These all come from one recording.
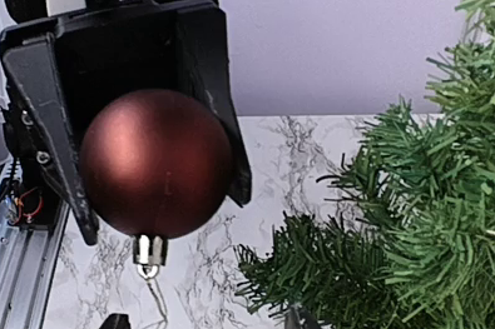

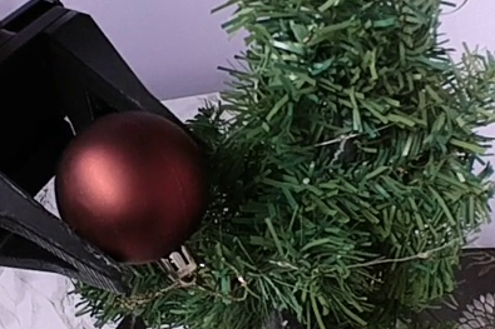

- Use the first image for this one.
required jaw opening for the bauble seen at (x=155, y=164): 0.05 metres
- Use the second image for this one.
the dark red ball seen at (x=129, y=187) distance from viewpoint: 0.12 metres
